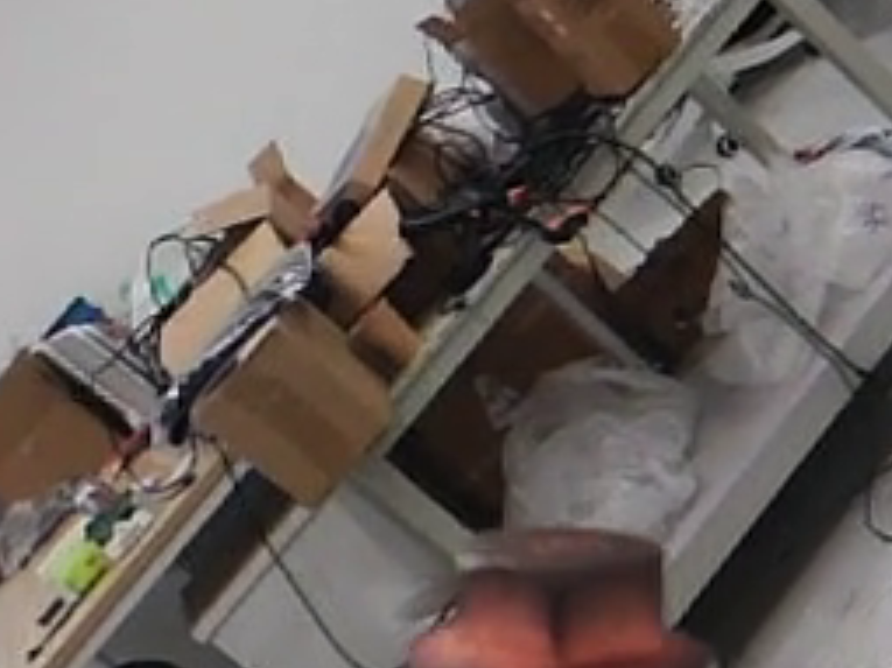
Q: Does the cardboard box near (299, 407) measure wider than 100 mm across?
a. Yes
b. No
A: a
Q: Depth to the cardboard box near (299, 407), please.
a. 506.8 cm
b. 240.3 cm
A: b
